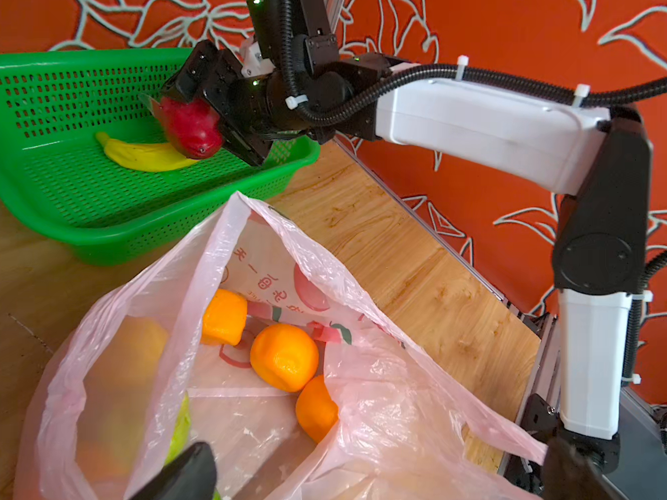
### Measuring x from the photo's centre, increasing to the left, is the red dragon fruit at (193, 126)'s horizontal error positive or negative?
positive

### If the gripper moved right, as seen from its wrist camera, would that carry it toward the red dragon fruit at (193, 126)?
no

